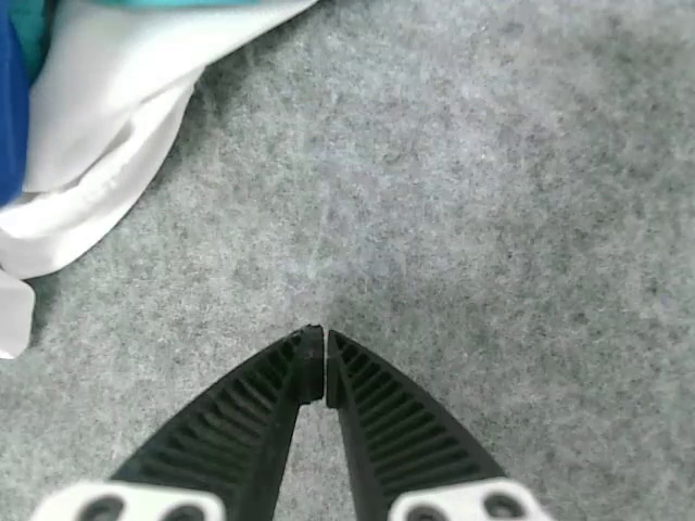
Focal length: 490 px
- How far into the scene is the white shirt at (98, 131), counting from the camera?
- 13.3 cm
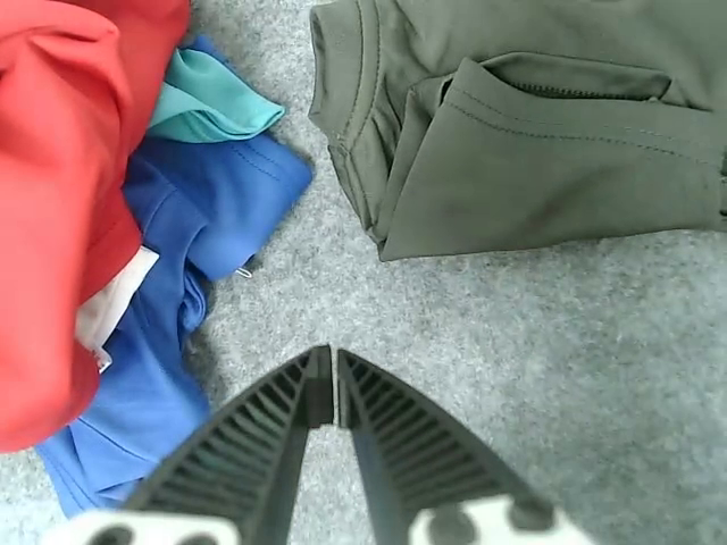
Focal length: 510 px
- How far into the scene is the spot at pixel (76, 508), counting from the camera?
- 26.0 cm
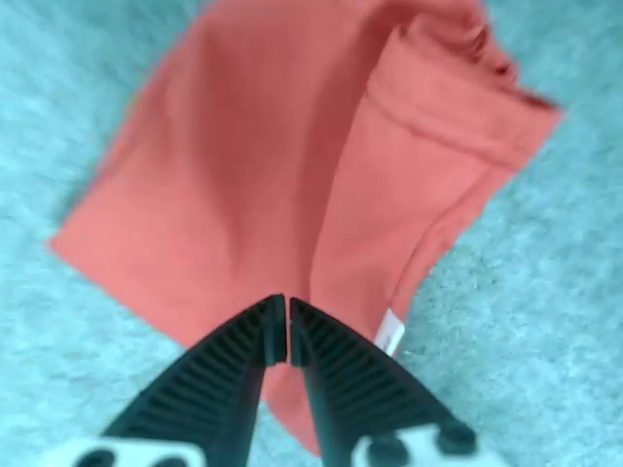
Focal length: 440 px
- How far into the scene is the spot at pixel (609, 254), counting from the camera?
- 18.3 cm
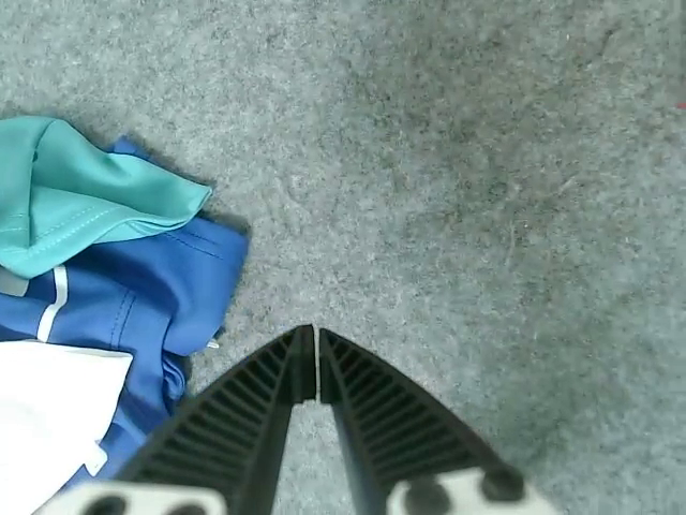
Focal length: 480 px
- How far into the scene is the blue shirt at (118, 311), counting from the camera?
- 23.3 cm
